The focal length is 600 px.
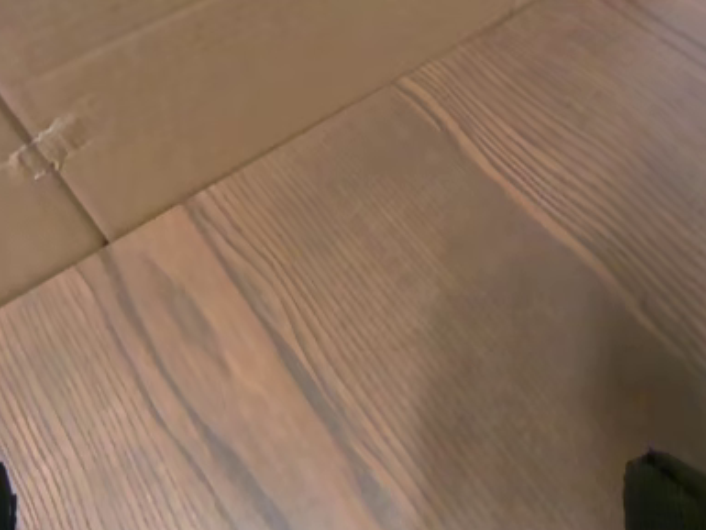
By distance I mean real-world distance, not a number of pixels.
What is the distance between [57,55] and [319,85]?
7.24 inches

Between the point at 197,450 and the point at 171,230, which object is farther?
the point at 171,230

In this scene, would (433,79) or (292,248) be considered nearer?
(292,248)

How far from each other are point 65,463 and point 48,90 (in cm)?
21.4

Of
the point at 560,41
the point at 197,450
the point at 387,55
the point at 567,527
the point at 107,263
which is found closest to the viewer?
the point at 567,527

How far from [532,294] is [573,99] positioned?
0.17 metres

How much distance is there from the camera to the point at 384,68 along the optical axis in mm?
461

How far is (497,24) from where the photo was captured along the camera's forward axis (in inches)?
19.90

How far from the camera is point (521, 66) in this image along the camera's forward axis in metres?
0.48

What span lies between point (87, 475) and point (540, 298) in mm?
295

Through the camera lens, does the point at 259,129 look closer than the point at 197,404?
No

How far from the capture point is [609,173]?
0.42m

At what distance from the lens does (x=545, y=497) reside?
1.050 feet

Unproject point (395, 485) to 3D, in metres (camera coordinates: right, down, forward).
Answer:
(0.023, 0.122, 0.329)

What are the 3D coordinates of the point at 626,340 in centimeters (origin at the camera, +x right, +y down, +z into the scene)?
(16.4, 4.5, 36.1)

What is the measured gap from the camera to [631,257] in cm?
38.8

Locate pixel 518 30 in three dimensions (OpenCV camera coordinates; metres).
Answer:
(0.137, -0.195, 0.501)

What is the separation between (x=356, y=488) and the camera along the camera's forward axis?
1.079ft

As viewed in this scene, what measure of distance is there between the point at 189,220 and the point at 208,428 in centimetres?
15.3

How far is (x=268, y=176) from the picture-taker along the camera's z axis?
443 mm

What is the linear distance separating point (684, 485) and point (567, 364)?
0.948 feet

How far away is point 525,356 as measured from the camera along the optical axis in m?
0.36

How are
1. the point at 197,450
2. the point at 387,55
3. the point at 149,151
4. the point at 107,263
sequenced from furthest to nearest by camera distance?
1. the point at 387,55
2. the point at 107,263
3. the point at 149,151
4. the point at 197,450
